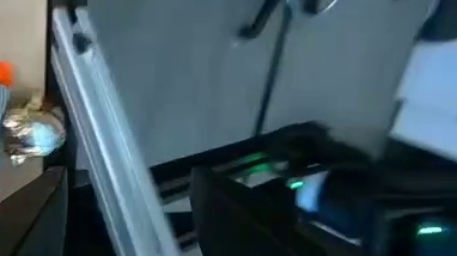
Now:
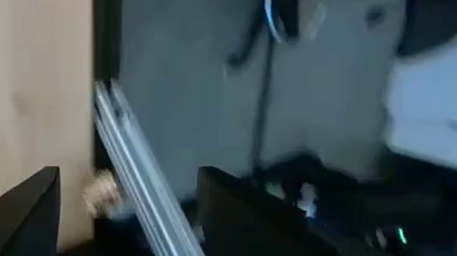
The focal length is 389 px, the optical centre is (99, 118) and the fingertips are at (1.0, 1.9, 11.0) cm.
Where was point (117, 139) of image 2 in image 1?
[74, 77]
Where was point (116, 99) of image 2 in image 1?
[80, 30]
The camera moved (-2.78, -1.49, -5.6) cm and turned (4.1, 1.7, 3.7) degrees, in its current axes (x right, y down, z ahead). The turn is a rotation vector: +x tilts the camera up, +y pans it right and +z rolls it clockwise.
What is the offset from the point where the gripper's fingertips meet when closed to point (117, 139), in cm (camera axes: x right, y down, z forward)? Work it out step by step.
Match in image 1: (74, 77)
Lens distortion: small
With the camera's turn undone = (74, 77) rotated by (-4.1, -1.7, -3.7) degrees = (61, 107)
Shift in x = 61 − 117 = -56 px
Pixels from centre = 61 − 99 = -38 px
Depth = (focal length × move right − pixels from centre × move ahead) ÷ shift = (389 × (-2.78) − (-38) × (-5.6)) ÷ (-56) = (-1081.42 − 212.8) ÷ (-56) = -1294.22 ÷ (-56) = 23.1 cm
Right of the camera = (x − centre x) × depth ÷ focal length = (117 − 99) × 23.1 ÷ 389 = 1.1 cm
Down from the camera = (y − centre y) × depth ÷ focal length = (139 − 118) × 23.1 ÷ 389 = 1.2 cm
Offset = (right, down, depth) − fingertips = (1.1, 1.2, 23.1) − (1.0, 1.9, 11.0) = (0.1, -0.7, 12.1) cm
Between the fingers? no
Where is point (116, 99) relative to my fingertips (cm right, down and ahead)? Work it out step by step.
Match in image 1: (80, 30)
Lens distortion: small
With the camera's turn undone = (80, 30) rotated by (-4.1, -1.7, -3.7) degrees = (64, 60)
Shift in x = 64 − 116 = -52 px
Pixels from centre = 64 − 99 = -35 px
Depth = (focal length × move right − pixels from centre × move ahead) ÷ shift = (389 × (-2.78) − (-35) × (-5.6)) ÷ (-52) = (-1081.42 − 196) ÷ (-52) = -1277.42 ÷ (-52) = 24.6 cm
Right of the camera = (x − centre x) × depth ÷ focal length = (116 − 99) × 24.6 ÷ 389 = 1.1 cm
Down from the camera = (y − centre y) × depth ÷ focal length = (99 − 118) × 24.6 ÷ 389 = -1.2 cm
Offset = (right, down, depth) − fingertips = (1.1, -1.2, 24.6) − (1.0, 1.9, 11.0) = (0.1, -3.1, 13.6) cm
Between the fingers? no
